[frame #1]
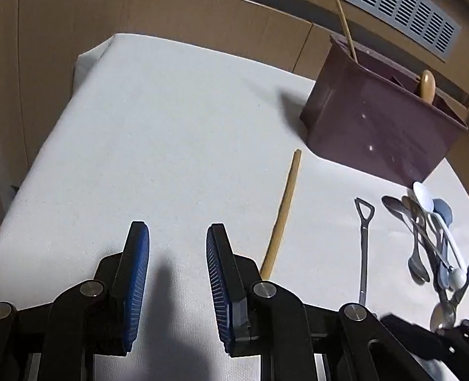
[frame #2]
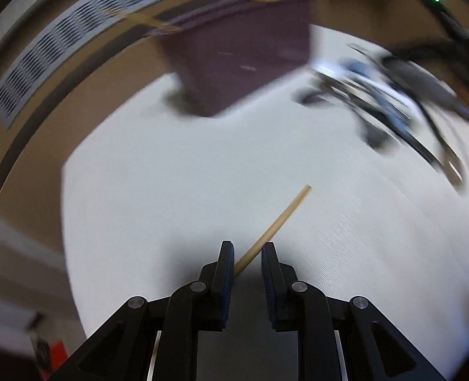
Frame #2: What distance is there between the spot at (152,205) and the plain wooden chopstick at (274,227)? 10.7 cm.
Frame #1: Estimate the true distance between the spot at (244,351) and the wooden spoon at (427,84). 38.6 cm.
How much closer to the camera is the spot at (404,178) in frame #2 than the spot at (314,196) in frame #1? 14.2 cm.
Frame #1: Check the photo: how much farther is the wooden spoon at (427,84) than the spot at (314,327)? 24.3 cm.
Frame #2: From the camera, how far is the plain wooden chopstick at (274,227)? 13.2 cm.
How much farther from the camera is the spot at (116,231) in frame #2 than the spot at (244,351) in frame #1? 9.6 cm.
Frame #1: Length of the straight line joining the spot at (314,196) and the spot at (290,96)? 17.7 cm.
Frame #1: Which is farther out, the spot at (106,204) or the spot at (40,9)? The spot at (40,9).
